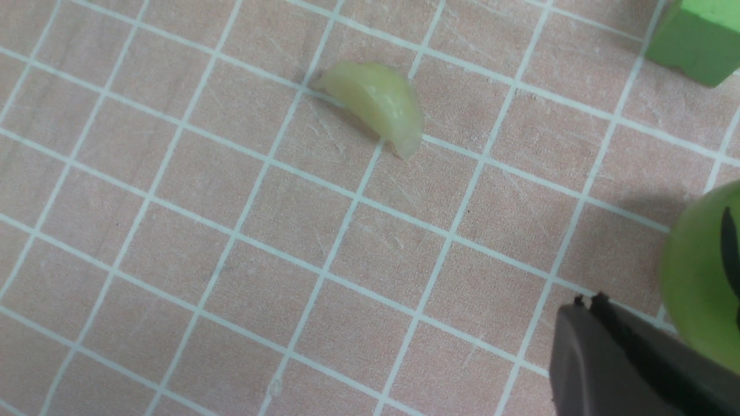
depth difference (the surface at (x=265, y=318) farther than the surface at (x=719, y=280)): 77 millimetres
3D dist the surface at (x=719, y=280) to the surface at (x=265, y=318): 187 millimetres
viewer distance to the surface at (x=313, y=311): 250 millimetres
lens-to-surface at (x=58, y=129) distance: 280 millimetres
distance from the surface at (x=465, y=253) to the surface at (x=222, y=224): 120 millimetres
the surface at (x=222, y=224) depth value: 261 millimetres
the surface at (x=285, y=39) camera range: 274 millimetres
